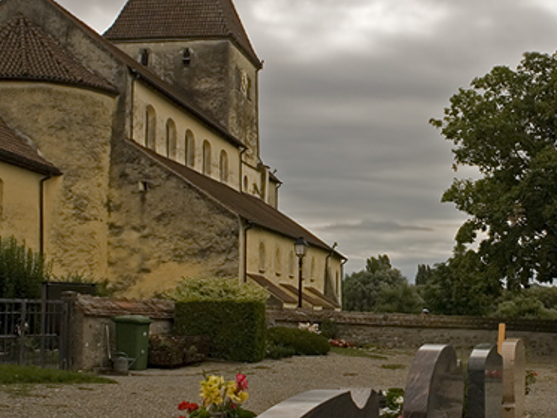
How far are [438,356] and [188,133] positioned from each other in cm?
3218

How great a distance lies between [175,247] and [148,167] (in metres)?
2.73

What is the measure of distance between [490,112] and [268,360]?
36.8 ft

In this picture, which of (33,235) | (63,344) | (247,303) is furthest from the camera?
(33,235)

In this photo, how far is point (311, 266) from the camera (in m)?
46.7

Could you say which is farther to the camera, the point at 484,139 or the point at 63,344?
the point at 484,139

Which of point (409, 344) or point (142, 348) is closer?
point (142, 348)

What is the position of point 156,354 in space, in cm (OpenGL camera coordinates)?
(-255, -309, -2019)

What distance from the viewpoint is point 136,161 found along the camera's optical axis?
3123 centimetres

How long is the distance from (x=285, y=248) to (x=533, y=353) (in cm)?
1446

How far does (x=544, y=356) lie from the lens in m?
27.3

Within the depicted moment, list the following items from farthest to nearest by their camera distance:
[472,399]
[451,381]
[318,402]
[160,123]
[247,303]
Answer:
[160,123], [247,303], [472,399], [451,381], [318,402]

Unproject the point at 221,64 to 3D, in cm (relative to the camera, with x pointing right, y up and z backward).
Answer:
(-261, 683, -4487)

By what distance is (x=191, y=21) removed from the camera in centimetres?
4575

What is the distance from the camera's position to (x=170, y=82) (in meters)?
45.5

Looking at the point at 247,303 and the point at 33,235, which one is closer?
the point at 247,303

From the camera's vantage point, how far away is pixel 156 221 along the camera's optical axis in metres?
30.9

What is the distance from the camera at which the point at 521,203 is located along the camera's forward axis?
26464 mm

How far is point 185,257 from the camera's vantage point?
30.7 metres

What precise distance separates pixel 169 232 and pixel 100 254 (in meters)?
2.21

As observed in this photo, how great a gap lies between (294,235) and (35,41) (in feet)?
50.2

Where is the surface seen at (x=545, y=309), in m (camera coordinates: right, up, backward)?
(14.42, -5.49, -48.44)

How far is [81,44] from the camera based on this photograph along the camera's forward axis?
32.4 m
